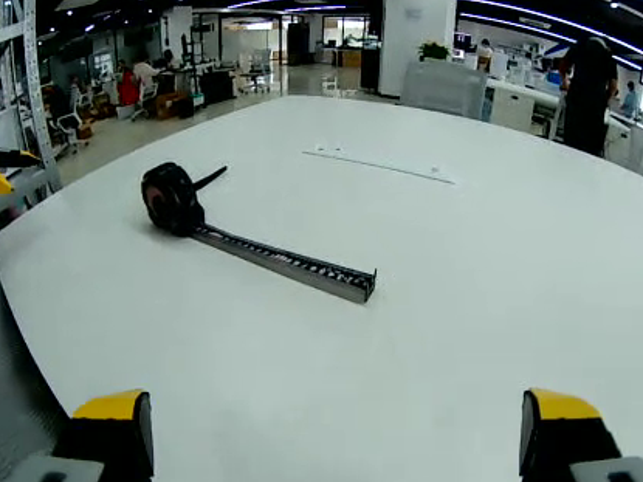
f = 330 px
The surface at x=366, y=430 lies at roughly 0.20 meters from the camera.
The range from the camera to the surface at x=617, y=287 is 0.29 meters.
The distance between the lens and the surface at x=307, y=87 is 4.96 meters.
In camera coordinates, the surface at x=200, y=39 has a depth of 5.02 meters.
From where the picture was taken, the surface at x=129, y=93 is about 4.21 meters away.
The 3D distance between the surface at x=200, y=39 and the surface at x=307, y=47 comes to 2.12 meters.
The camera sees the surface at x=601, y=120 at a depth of 1.87 meters.
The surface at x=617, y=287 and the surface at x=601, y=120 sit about 2.76 meters from each other.
